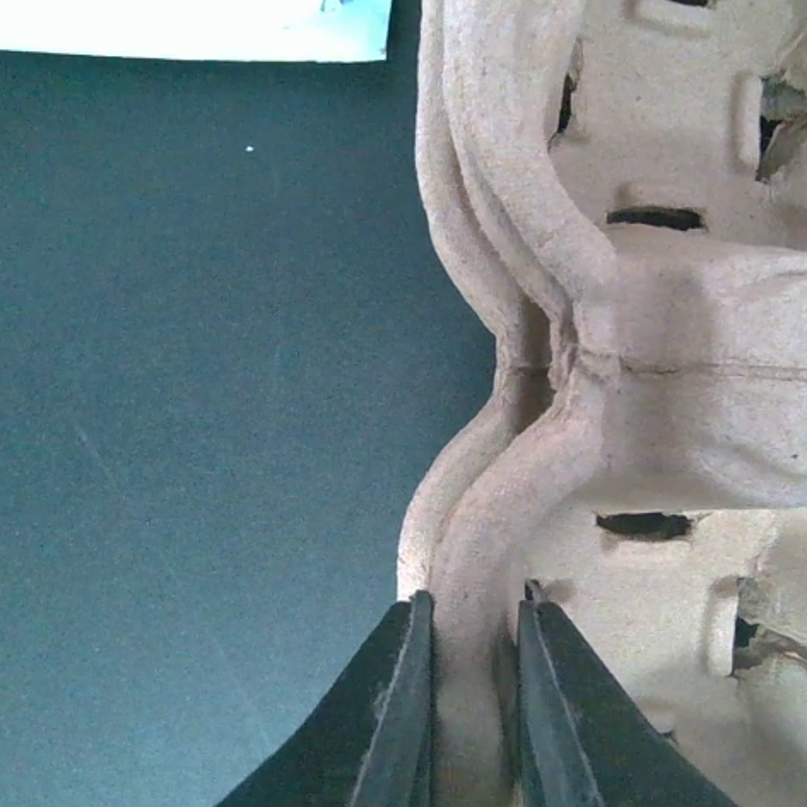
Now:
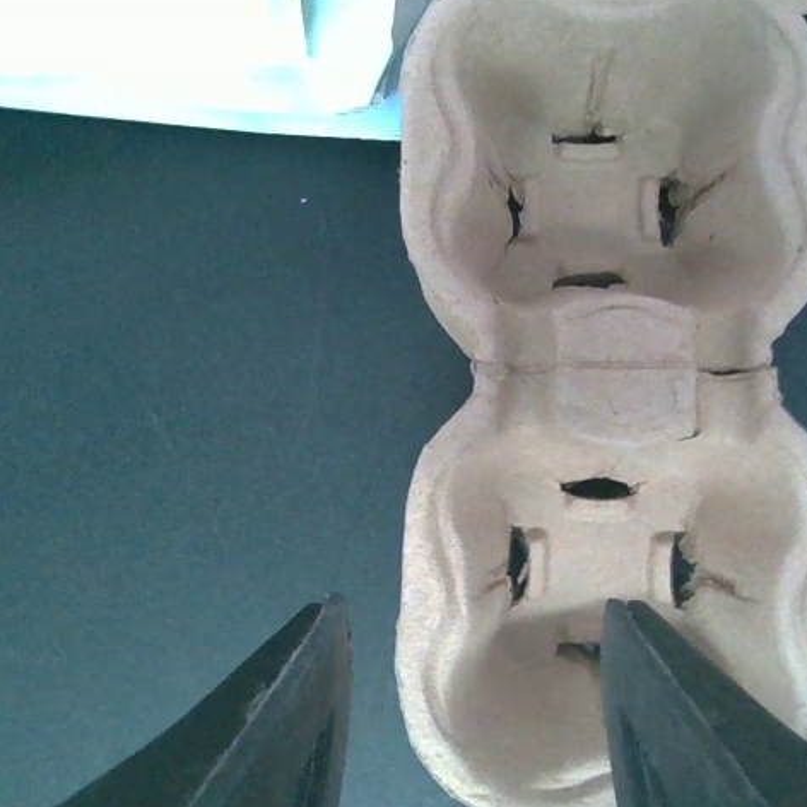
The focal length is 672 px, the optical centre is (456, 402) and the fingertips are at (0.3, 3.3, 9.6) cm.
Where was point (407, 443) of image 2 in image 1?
[398, 460]
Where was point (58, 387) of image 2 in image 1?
out of view
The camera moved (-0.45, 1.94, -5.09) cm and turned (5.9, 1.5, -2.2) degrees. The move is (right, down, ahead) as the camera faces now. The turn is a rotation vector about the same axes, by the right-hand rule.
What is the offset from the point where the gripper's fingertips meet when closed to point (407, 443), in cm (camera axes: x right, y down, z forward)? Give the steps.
Match in image 1: (398, 460)
Lens distortion: small
With the camera's turn undone = (398, 460) rotated by (-5.9, -1.5, 2.2) degrees = (376, 528)
Disparity in y = 528 - 443 = 85 px
Pixels from centre = 528 - 402 = 126 px
Depth = (focal length · move down - pixels from centre · move ahead) / disparity = (672 · 1.94 - 126 · (-5.09)) / 85 = (1303.68 - (-641.34)) / 85 = 1945.02 / 85 = 22.9 cm
Right of the camera = (x - centre x) · depth / focal length = (407 - 456) · 22.9 / 672 = -1.7 cm
Down from the camera = (y - centre y) · depth / focal length = (443 - 402) · 22.9 / 672 = 1.4 cm
Offset = (right, down, depth) - fingertips = (-1.7, 1.4, 22.9) - (0.3, 3.3, 9.6) = (-2.0, -1.9, 13.3) cm
Between the fingers? no
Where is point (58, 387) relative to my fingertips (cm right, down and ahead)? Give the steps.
Match in image 1: out of view, so can't triangulate
Estimated depth ≈ 23.8 cm
Right of the camera ≈ -14.3 cm
Down from the camera ≈ -0.5 cm
Offset = (right, down, depth) - fingertips = (-14.3, -0.5, 23.8) - (0.3, 3.3, 9.6) = (-14.6, -3.8, 14.2) cm
Between the fingers? no
